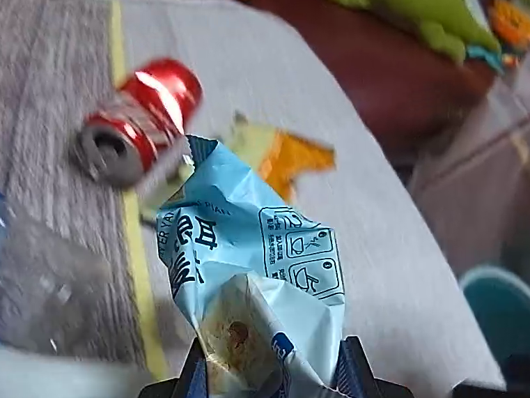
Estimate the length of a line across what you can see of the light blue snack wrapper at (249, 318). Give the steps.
Real size ≈ 4.2 cm
Opposite edges: (197, 334), (343, 290)
Size in pixels = √((343 - 197)² + (334 - 290)²) = 152 px
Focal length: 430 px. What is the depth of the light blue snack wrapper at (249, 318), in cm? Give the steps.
Depth = focal length · real size / size in pixels = 430 · 4.2 / 152 = 11.9 cm
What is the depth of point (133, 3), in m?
0.421
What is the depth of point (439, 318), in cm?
32.0
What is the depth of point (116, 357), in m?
0.213
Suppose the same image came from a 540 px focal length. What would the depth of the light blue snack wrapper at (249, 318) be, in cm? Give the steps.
Depth = focal length · real size / size in pixels = 540 · 4.2 / 152 = 14.9 cm
